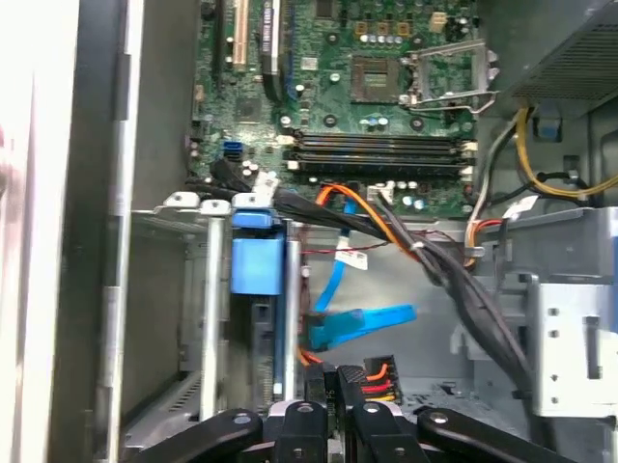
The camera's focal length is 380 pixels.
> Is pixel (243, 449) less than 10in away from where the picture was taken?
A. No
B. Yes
B
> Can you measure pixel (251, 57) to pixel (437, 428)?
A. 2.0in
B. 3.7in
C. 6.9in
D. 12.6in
D
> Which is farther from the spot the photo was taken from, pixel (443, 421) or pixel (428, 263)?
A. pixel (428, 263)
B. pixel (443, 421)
A
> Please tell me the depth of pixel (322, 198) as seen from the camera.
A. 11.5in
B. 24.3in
A
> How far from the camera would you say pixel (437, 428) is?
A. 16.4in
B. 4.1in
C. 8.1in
B
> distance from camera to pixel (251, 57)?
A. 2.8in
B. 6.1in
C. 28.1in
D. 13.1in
D
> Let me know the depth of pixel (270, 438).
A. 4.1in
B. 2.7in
A
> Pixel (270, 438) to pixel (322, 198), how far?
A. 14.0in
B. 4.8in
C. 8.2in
C
